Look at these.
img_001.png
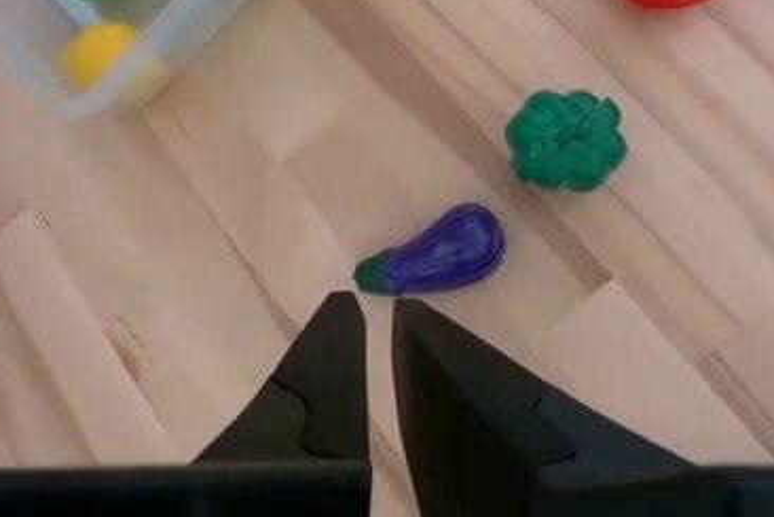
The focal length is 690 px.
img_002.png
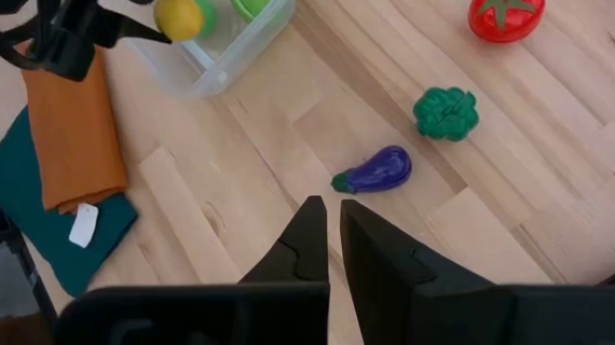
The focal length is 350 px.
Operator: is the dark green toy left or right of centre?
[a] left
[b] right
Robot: b
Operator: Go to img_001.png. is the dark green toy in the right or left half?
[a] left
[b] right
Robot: b
